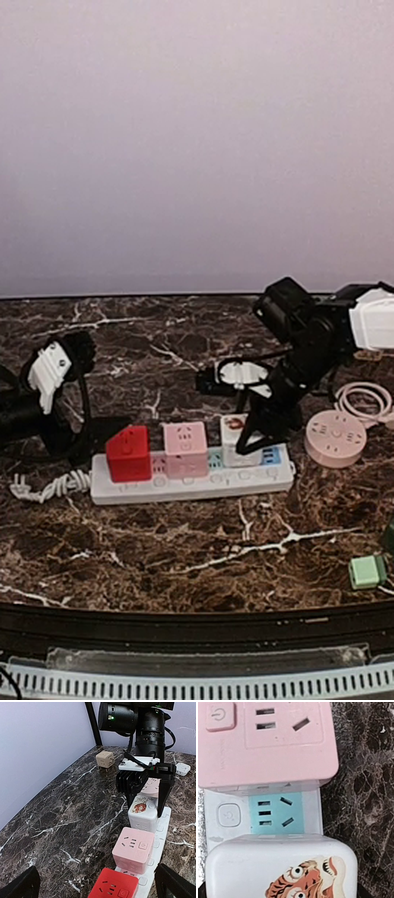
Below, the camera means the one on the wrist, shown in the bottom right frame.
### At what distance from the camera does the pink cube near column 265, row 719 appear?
88 millimeters, roughly.

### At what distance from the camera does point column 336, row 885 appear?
78 millimeters, roughly.

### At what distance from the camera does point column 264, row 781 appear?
87 millimeters, roughly.

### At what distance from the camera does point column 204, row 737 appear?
88 millimeters, roughly.

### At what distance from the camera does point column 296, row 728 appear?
89 millimeters, roughly.

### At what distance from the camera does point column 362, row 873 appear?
174 millimeters, roughly.

